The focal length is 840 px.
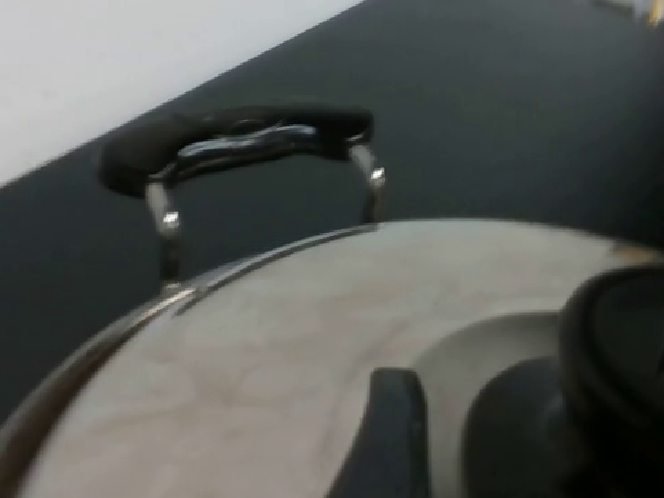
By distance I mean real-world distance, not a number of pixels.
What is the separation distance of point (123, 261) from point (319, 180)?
0.482ft

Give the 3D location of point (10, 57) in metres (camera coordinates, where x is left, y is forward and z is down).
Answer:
(0.206, 0.538, -0.123)

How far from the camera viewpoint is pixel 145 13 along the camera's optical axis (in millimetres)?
627

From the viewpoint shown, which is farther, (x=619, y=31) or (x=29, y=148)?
(x=619, y=31)

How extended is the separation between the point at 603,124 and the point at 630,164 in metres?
0.065

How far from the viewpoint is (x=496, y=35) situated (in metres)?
0.844

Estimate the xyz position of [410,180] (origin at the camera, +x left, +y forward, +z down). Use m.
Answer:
(-0.055, 0.582, -0.048)

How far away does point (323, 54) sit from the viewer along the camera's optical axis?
0.746 meters

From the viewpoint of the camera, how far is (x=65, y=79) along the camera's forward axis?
0.587m

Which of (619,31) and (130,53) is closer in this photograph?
(130,53)

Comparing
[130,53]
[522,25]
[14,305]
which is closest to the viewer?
[14,305]

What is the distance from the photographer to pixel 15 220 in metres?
0.529

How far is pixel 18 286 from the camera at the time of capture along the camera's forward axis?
48.0 cm

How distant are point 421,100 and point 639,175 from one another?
181 mm

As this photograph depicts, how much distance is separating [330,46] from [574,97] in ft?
0.731

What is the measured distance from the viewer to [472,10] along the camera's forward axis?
897 millimetres

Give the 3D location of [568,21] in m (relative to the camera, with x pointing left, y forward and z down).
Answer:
(-0.254, 0.908, -0.246)

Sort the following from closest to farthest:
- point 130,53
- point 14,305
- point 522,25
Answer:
point 14,305, point 130,53, point 522,25

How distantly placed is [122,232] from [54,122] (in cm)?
12.1

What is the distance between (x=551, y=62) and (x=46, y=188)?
0.488m

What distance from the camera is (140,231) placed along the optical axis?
534 mm

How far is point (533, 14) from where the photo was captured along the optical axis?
0.913 metres

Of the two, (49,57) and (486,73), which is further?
(486,73)
